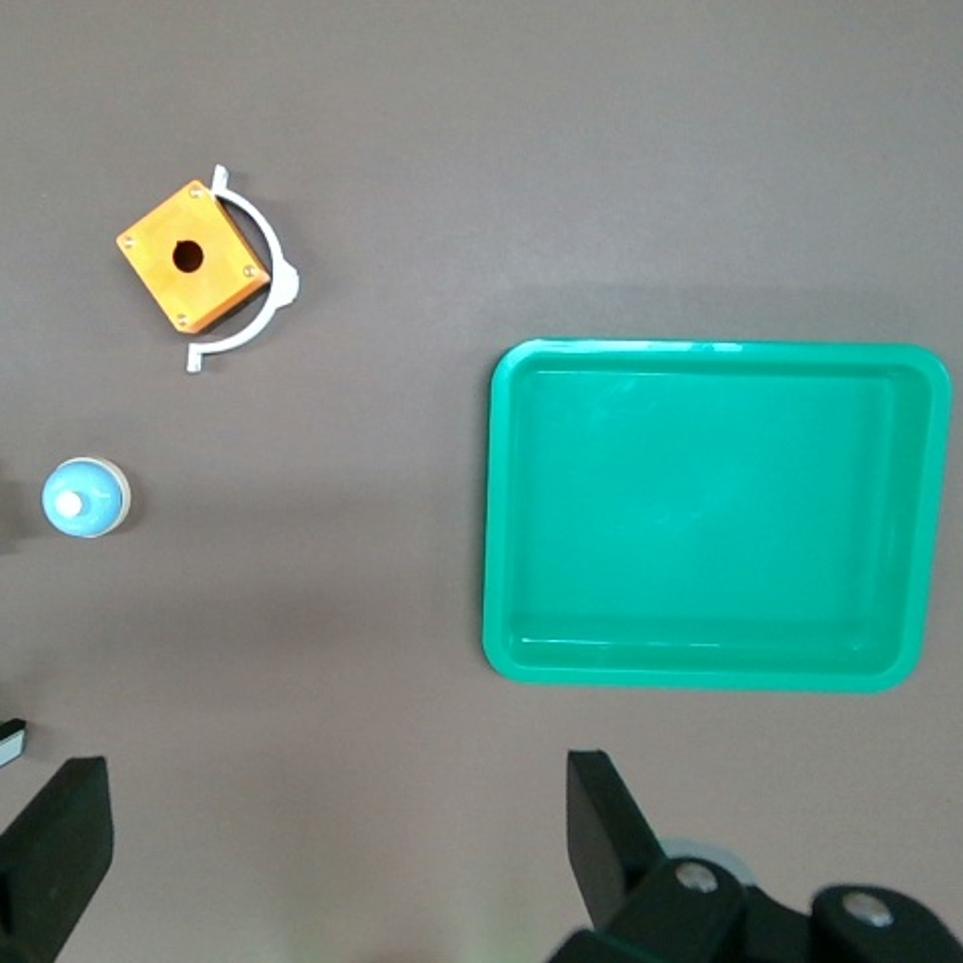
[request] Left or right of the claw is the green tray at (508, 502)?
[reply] right
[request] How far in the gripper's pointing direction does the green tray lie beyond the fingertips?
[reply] about 16.5 inches
